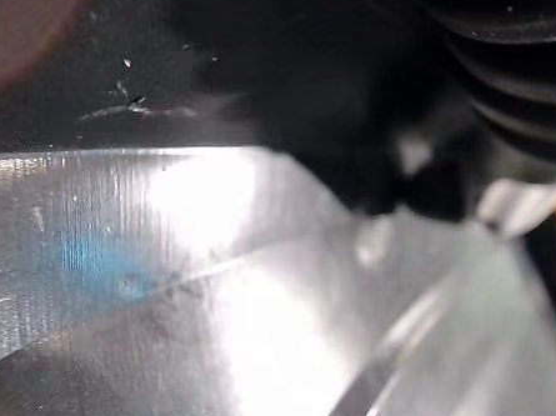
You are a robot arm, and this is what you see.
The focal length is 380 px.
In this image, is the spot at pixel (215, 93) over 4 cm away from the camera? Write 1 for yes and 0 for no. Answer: 1
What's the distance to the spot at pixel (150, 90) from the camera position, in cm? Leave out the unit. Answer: 7.8
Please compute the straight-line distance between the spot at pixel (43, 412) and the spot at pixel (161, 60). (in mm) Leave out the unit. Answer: 68
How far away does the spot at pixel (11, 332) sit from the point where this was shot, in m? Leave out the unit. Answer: 0.067
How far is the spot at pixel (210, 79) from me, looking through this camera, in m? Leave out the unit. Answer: 0.080
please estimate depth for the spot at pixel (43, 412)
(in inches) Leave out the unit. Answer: 2.5
